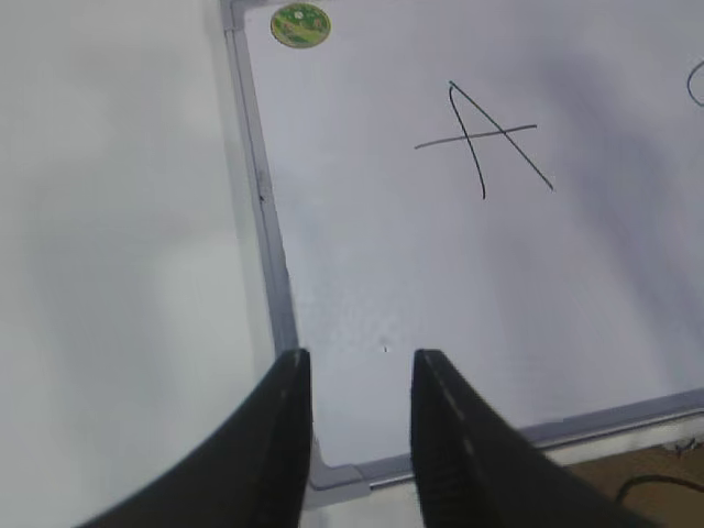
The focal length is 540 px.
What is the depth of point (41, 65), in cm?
48.8
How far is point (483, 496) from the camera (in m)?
0.067
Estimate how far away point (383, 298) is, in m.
0.428
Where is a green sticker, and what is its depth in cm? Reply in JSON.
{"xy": [300, 24], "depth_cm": 52.8}
